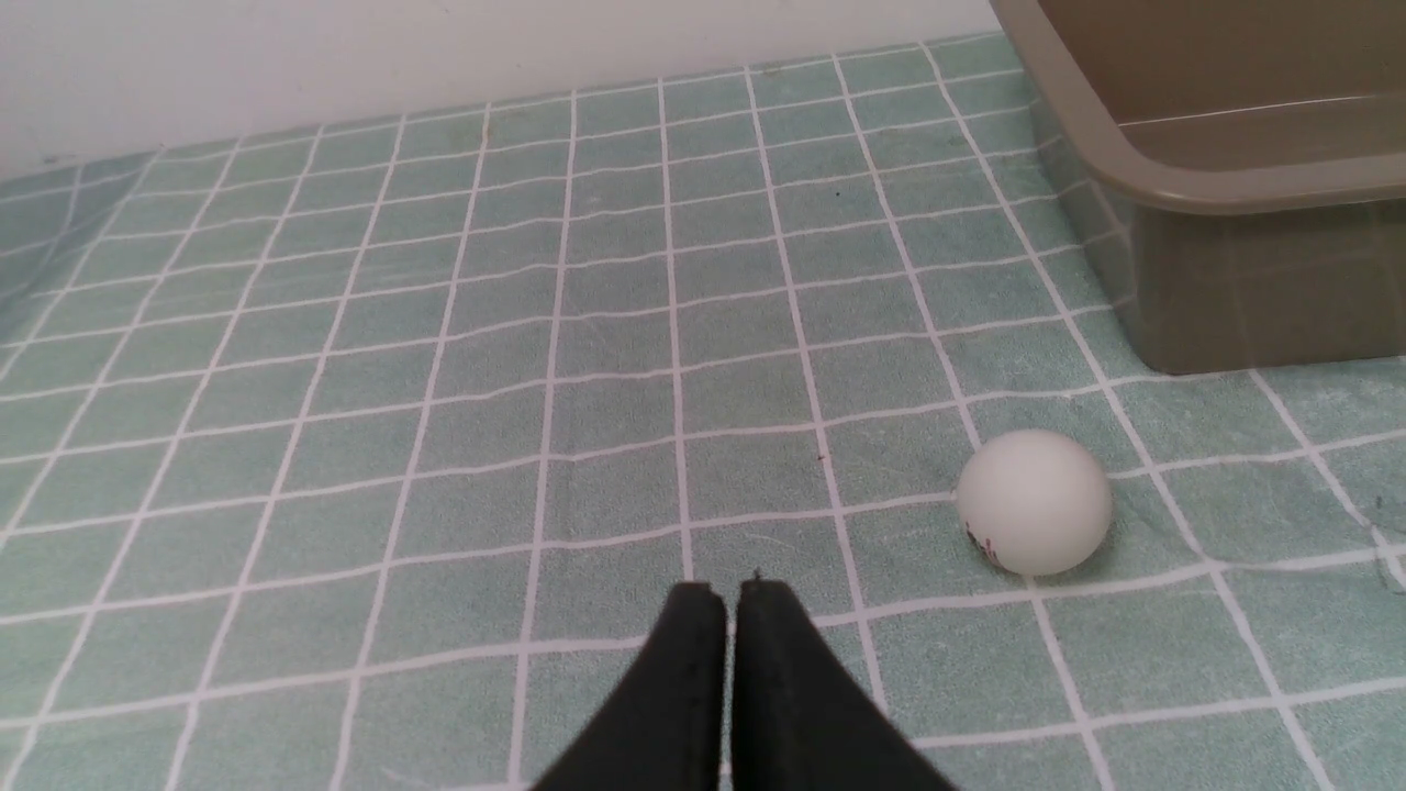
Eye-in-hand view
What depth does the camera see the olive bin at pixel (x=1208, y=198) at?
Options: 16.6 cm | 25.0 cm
25.0 cm

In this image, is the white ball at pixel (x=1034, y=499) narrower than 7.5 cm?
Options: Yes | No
Yes

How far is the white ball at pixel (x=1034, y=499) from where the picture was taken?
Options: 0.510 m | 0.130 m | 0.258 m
0.258 m

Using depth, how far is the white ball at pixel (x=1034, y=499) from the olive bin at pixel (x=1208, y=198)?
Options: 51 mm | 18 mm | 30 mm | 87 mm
87 mm

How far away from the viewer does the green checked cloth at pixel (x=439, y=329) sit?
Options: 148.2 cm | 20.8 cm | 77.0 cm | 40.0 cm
40.0 cm

